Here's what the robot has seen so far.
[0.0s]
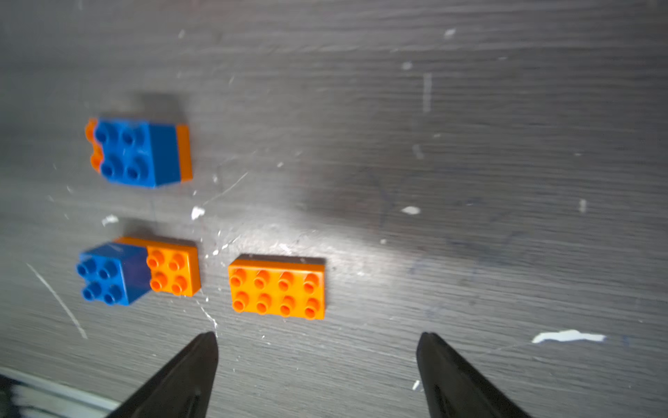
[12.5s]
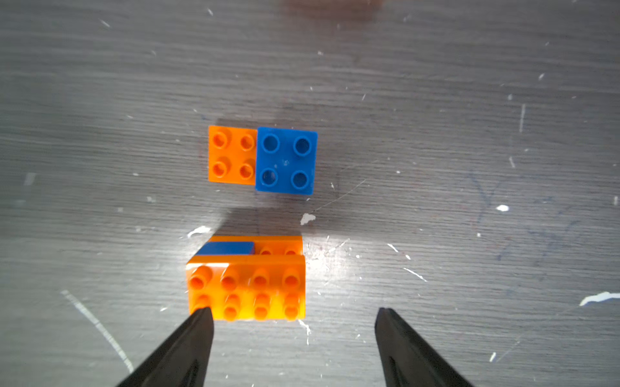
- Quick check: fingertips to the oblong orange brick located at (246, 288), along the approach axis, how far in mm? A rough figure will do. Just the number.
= 22
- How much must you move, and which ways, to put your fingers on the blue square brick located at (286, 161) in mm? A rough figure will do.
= left: 8, up: 51 and forward: 46
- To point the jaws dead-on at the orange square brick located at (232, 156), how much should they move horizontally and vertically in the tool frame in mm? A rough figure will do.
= left: 42 and up: 49
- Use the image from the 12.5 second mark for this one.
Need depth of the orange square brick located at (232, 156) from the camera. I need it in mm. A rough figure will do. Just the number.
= 130
